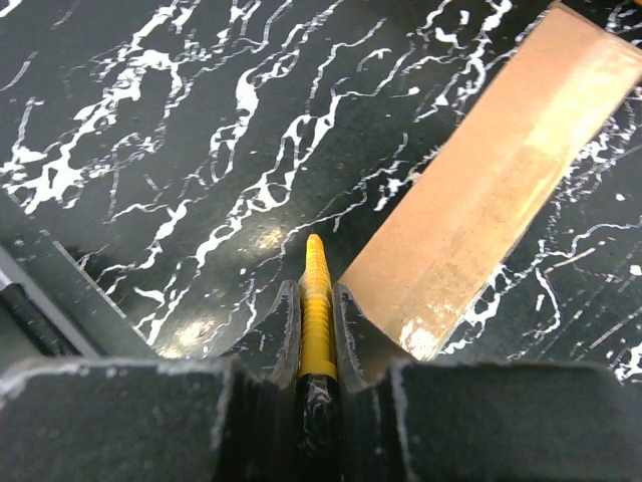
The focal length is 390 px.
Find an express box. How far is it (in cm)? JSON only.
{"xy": [492, 191], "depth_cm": 17.3}
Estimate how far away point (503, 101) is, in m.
0.179
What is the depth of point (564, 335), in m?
0.249
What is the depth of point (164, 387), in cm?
3.3
